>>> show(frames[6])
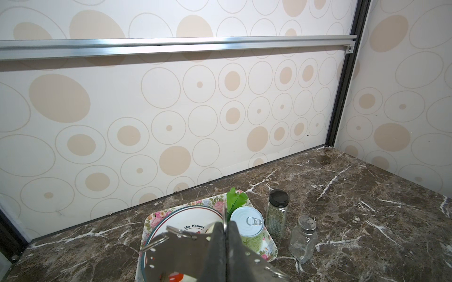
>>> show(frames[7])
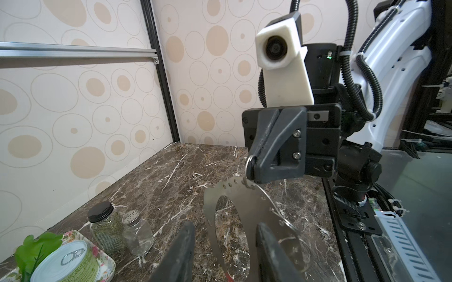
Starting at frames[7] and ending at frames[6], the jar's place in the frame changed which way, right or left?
right
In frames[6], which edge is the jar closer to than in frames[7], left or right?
right
